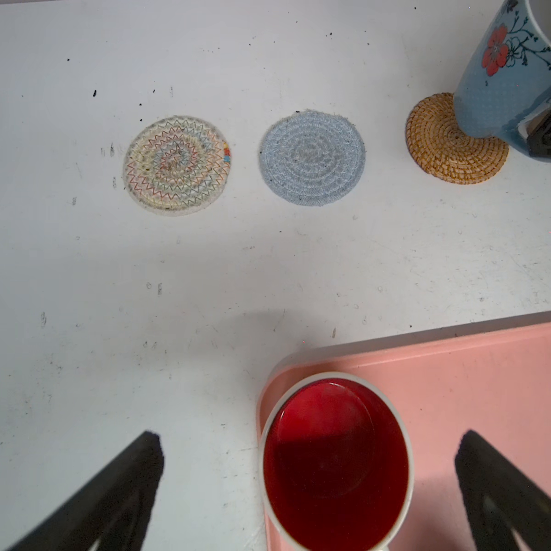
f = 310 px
Q: Hit the light blue cup from its right side, as seen in the image: would it move toward the picture's middle?
A: yes
Q: Pushed sideways the short way to the frame's border, which border does the light blue cup hit, left or right?
A: right
